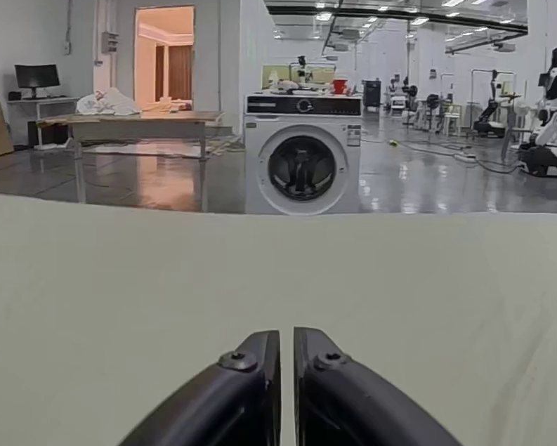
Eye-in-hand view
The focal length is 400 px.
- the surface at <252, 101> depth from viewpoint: 1.89 m
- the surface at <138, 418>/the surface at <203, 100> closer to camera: the surface at <138, 418>
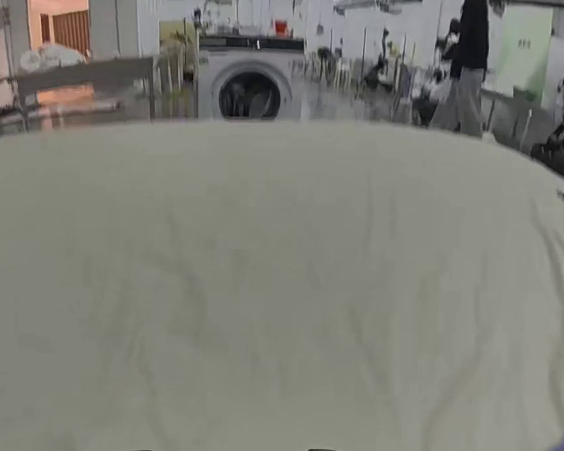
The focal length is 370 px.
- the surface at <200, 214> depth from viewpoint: 0.46 m
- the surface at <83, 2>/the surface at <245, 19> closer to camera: the surface at <83, 2>
